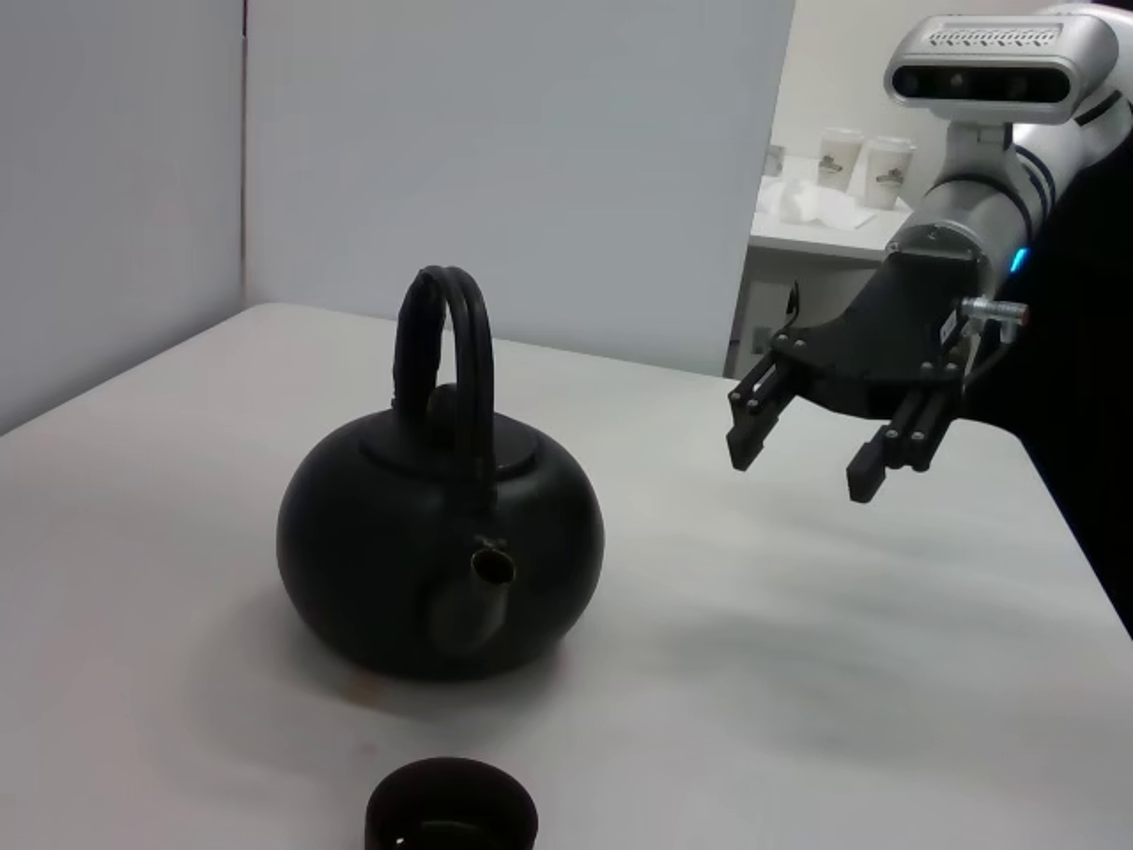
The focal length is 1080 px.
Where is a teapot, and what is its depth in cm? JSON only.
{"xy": [443, 539], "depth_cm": 38.9}
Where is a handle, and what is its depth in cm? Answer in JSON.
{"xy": [438, 287], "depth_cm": 40.3}
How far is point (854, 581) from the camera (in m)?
0.549
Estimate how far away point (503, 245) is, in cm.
84.3
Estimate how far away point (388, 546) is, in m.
0.392
